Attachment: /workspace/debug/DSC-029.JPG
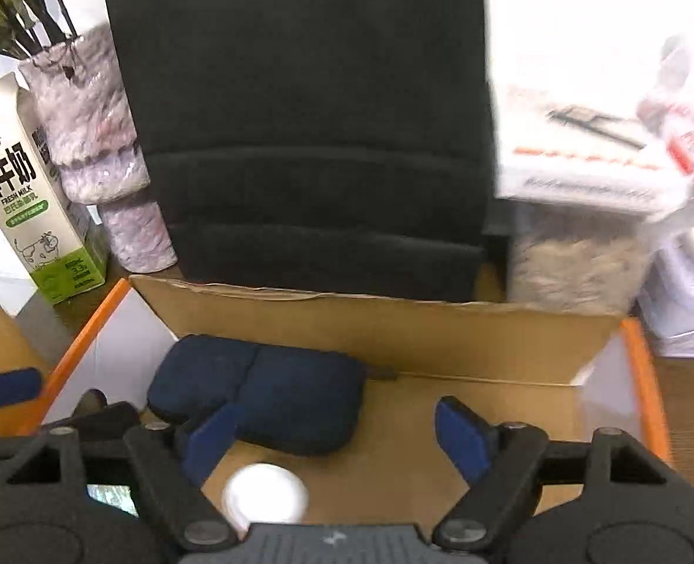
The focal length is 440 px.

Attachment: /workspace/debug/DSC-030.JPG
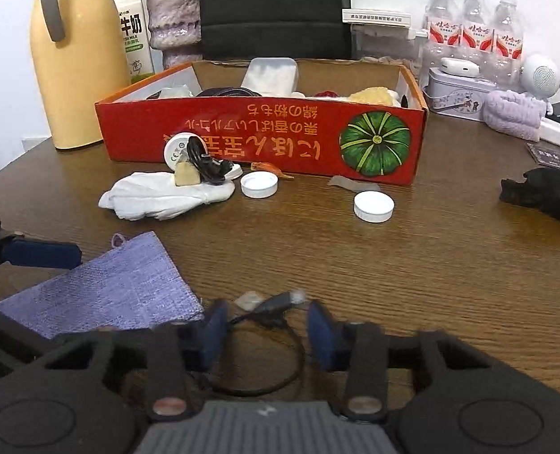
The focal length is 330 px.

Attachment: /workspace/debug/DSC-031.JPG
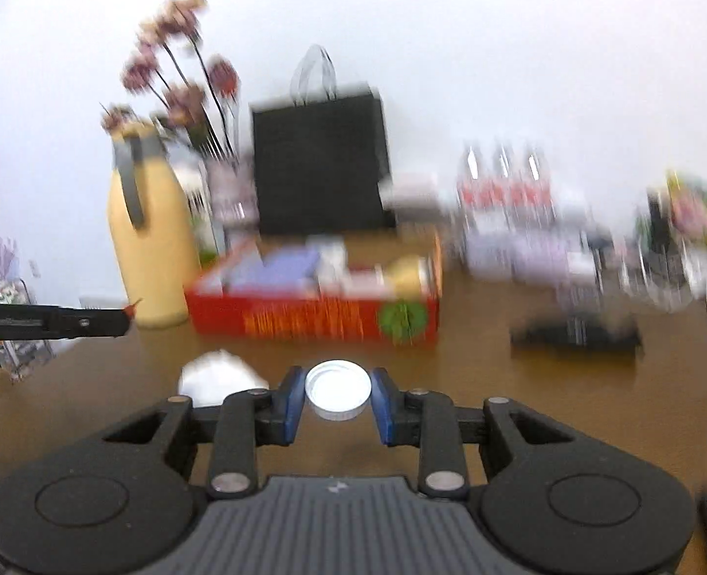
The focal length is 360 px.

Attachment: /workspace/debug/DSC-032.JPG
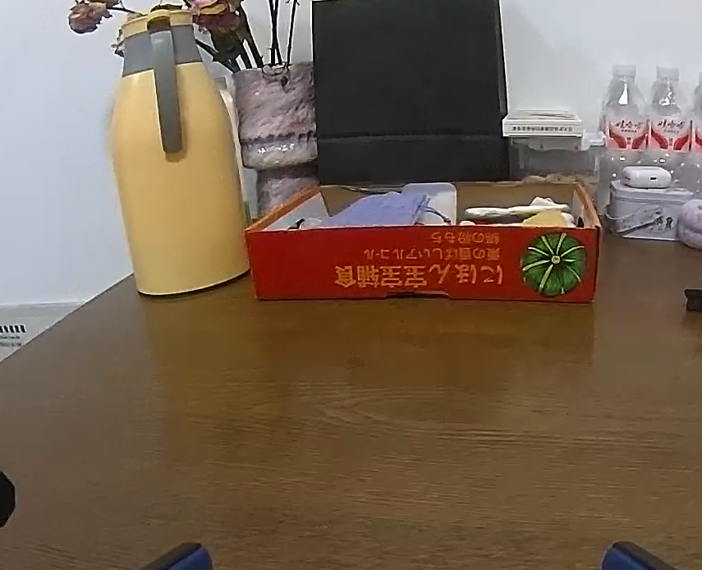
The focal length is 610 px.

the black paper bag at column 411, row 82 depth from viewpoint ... 0.766 metres
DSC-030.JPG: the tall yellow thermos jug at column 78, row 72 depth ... 0.335 metres
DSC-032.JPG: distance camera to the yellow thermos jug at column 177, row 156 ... 0.610 metres
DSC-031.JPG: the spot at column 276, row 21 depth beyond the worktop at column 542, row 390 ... 0.313 metres
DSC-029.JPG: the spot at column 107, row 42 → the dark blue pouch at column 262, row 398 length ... 0.278 metres
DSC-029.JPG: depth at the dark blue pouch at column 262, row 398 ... 0.255 metres
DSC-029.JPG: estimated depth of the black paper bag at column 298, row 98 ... 0.246 metres
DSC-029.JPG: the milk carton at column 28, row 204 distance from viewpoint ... 0.317 metres
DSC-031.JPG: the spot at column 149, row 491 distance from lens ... 0.047 metres
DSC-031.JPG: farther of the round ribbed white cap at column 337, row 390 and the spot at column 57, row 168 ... The spot at column 57, row 168
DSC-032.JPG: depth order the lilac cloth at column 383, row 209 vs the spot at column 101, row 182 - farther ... The spot at column 101, row 182
